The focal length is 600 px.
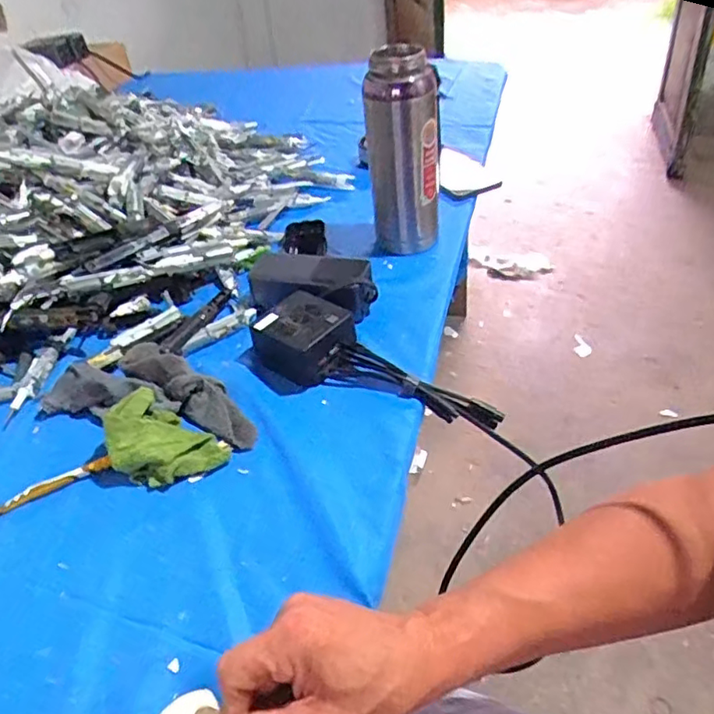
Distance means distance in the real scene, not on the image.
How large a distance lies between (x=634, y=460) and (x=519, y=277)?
26.54 inches

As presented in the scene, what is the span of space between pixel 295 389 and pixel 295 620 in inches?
11.04

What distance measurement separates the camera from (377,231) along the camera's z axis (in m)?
0.747

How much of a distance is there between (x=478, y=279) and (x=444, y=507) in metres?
0.730

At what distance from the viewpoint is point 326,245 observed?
29.52 inches

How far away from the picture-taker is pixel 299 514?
1.542 feet

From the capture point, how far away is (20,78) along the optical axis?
96.0 centimetres

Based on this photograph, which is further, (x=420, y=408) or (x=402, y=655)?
(x=420, y=408)

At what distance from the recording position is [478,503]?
117.0 cm

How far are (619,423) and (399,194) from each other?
839mm

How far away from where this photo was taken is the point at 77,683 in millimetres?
385

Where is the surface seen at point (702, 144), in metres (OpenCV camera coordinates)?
(1.135, -0.697, 1.969)

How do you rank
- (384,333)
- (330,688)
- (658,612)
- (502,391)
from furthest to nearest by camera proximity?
(502,391)
(384,333)
(658,612)
(330,688)

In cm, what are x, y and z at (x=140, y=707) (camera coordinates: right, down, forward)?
(-13.3, 21.5, 36.8)

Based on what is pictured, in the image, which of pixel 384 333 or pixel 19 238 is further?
pixel 19 238

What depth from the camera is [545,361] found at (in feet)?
4.642

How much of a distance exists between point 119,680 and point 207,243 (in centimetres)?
48.2

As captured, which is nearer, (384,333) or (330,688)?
(330,688)

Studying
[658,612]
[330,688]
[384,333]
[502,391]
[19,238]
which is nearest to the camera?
[330,688]

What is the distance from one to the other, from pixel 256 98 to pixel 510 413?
88.6 centimetres

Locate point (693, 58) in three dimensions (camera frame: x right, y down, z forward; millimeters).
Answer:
(1004, -892, 1790)

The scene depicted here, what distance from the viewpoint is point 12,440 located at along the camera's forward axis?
56.0 centimetres

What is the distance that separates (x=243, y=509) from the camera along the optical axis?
1.565ft
